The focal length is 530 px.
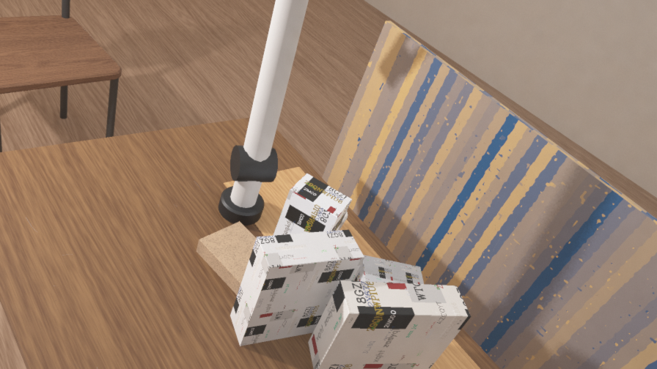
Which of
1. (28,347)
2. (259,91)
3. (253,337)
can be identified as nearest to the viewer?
(28,347)

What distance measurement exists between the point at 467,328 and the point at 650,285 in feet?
1.649

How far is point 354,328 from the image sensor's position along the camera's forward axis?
0.778 meters

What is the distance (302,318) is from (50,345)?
36.8cm

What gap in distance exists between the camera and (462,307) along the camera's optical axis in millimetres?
831

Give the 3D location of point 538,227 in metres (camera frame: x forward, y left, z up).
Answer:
(1.239, -0.491, -0.100)

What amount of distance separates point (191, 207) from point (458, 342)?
0.576 meters

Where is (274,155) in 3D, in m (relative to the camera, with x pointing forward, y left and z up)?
(0.993, 0.101, 0.054)

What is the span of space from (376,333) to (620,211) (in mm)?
631

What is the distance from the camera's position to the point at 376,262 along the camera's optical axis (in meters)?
0.986

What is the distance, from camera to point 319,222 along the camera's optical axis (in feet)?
2.972

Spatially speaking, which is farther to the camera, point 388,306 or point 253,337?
point 253,337

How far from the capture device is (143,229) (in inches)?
37.98

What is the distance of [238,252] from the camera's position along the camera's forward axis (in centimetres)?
95.0

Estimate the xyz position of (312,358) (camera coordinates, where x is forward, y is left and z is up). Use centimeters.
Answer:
(86.2, 2.6, -28.3)

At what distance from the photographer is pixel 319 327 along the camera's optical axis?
85.0 centimetres

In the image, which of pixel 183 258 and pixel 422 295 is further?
pixel 183 258

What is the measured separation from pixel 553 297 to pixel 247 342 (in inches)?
30.35

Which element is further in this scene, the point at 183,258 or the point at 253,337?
the point at 183,258

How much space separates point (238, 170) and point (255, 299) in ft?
0.904

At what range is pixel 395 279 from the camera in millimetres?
968

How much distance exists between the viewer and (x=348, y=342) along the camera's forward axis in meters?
0.801

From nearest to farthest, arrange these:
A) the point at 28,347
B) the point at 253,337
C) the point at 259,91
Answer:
the point at 28,347
the point at 253,337
the point at 259,91
